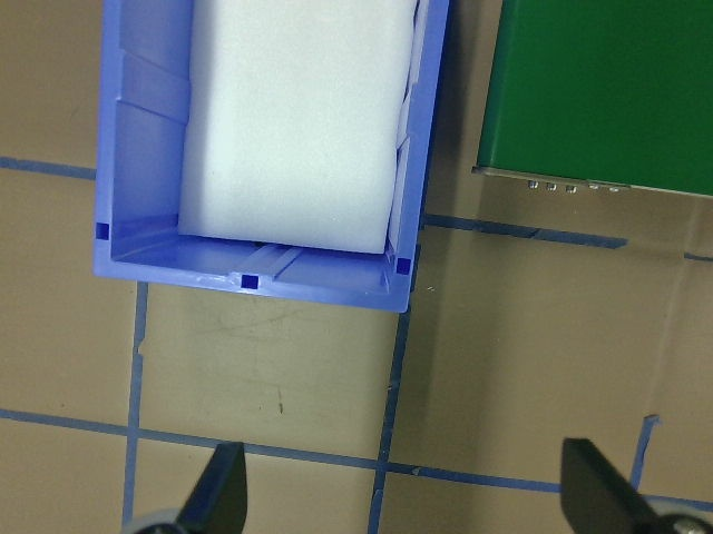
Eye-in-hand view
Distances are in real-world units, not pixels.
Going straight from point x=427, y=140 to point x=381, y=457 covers 31.9 centimeters.
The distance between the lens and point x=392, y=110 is 41.1 centimeters.
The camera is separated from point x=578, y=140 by 37.2 centimeters.
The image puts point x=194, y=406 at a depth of 49.3 centimeters.
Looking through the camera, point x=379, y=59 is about 40.5 centimeters away.
